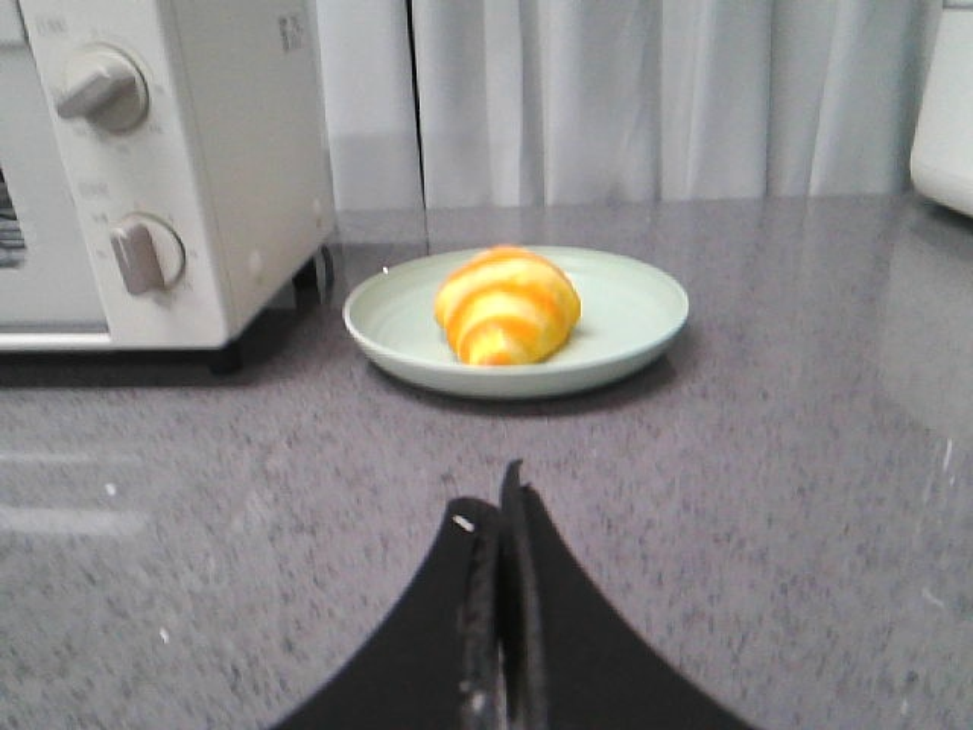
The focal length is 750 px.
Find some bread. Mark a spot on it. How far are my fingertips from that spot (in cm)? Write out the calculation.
Where the fingertips would meet: pixel (501, 553), depth ≈ 11.7 cm
Bread: pixel (508, 307), depth ≈ 39.2 cm
Ahead = object depth - fingertip depth = 39.2 - 11.7 = 27.5 cm
Right of the fingertips ≈ 1.1 cm
Down from the fingertips ≈ -5.3 cm
Straight-line distance = sqrt(ahead^2 + right^2 + down^2) = sqrt(27.5^2 + 1.1^2 + (-5.3)^2) = 28.0 cm
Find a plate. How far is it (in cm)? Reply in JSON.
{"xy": [633, 304], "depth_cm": 46.8}
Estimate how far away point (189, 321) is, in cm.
38.4
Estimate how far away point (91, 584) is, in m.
0.270
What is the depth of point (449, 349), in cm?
43.1
